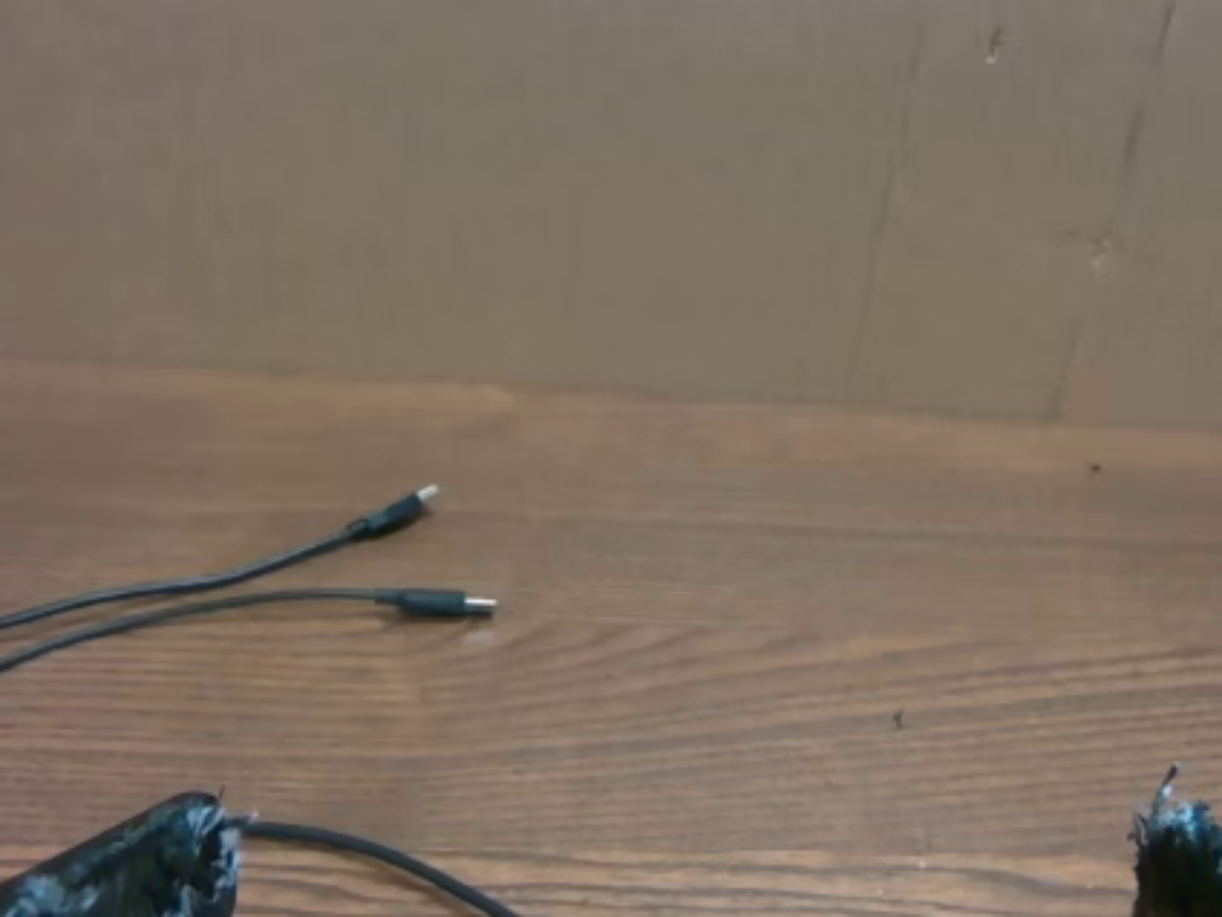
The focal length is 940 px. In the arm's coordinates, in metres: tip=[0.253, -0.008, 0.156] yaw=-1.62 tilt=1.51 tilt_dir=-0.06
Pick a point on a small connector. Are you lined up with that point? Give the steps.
Small connector: at (399, 514)
Going straight down, the gripper lands: below the image
Gap right in the image ~ -0.129 m
Gap up in the image ~ 0.329 m
Image right, in the arm's axes = (cos(yaw), sin(yaw)) = (cos(-1.62), sin(-1.62)) = (-0.049, -0.999)
Image up, in the arm's axes = (-sin(yaw), cos(yaw)) = (0.999, -0.049)
Move = gap right * image right + gap up * image up = -0.129 * (-0.049, -0.999) + 0.329 * (0.999, -0.049) = (0.335, 0.113) m
Target = tip + move = (0.253, -0.008) + (0.335, 0.113) = (0.588, 0.105) m
Distance to move = sqrt(0.335**2 + 0.113**2) = 0.354 m
Lined up (within 0.02 m)? 0.354 >= 0.02, so no
